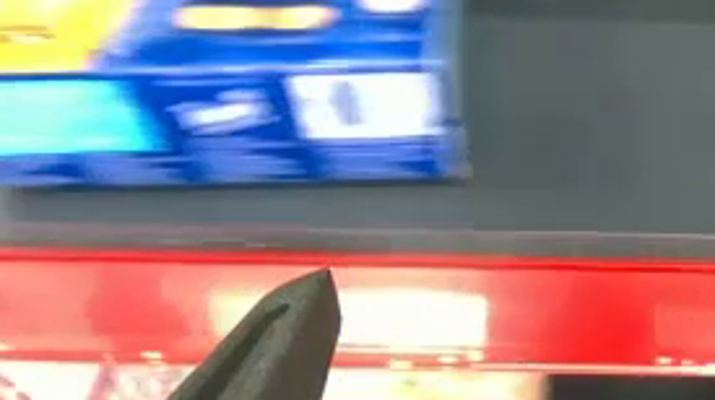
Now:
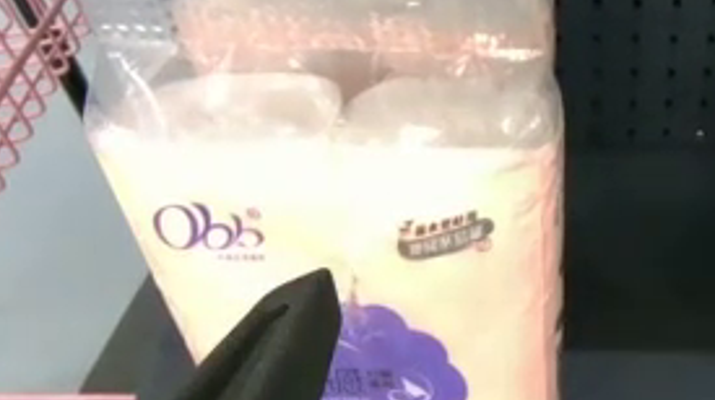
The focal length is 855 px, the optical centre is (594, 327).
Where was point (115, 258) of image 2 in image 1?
hidden
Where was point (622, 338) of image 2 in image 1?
out of view
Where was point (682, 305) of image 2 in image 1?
out of view
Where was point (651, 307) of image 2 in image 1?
out of view
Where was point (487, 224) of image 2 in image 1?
out of view
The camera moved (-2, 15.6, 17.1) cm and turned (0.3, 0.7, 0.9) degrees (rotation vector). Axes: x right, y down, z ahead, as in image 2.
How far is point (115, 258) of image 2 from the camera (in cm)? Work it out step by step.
In image 1: hidden, so can't triangulate
Depth ~ 120.5 cm
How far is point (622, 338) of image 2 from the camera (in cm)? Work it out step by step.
In image 1: out of view, so can't triangulate
Depth ~ 45.7 cm
